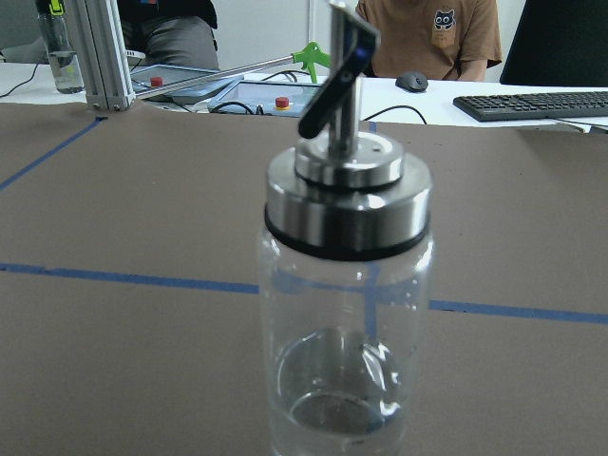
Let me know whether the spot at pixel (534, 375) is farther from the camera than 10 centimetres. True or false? true
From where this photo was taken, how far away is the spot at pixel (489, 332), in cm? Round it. I'd estimate 30 centimetres.
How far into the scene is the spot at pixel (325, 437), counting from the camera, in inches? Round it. About 7 inches.
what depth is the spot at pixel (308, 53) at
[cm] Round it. 110 centimetres from the camera.
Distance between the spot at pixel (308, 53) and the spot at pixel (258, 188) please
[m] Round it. Around 0.74 metres, point to point.
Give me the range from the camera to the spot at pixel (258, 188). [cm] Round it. It's about 48 centimetres away.
